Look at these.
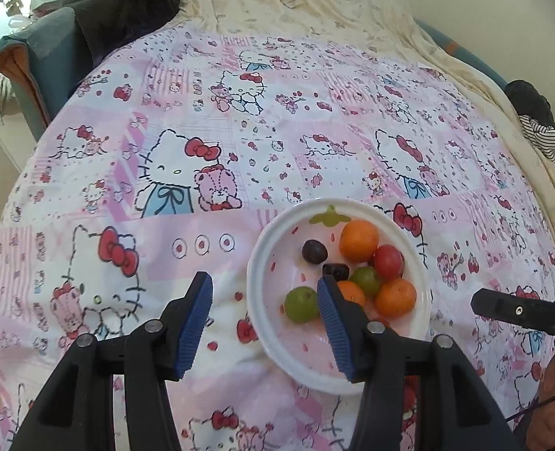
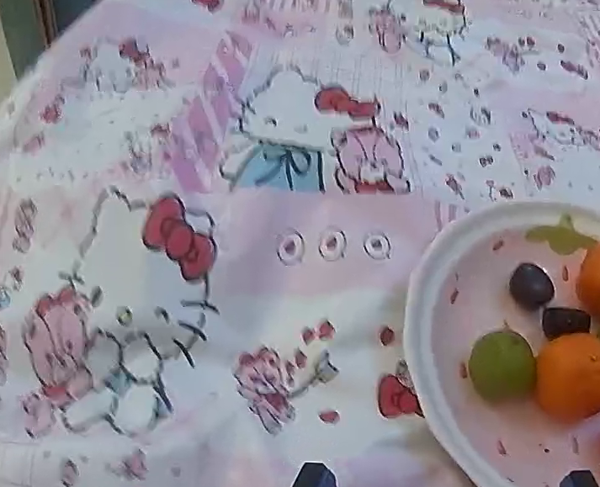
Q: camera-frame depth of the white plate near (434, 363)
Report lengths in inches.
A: 9.0 in
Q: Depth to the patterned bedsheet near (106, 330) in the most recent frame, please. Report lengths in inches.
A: 9.4 in
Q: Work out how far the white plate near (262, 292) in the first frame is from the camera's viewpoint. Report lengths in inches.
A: 8.1 in
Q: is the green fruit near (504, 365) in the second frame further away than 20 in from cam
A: Nope
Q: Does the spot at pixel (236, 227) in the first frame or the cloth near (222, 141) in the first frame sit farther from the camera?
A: The cloth near (222, 141) in the first frame
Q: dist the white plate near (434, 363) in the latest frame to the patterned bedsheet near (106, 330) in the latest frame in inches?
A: 6.2 in
